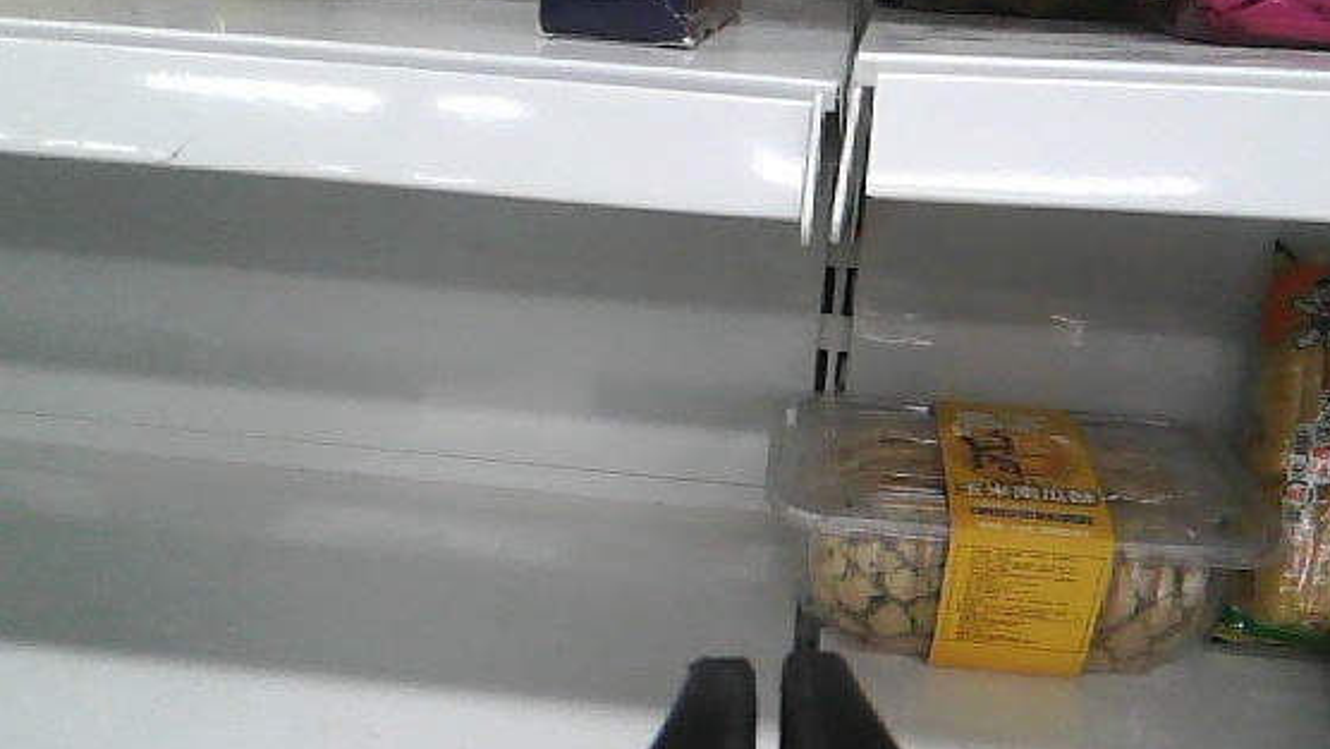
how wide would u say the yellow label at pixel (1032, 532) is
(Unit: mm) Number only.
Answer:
71
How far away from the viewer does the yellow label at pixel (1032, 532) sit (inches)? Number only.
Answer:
20.7
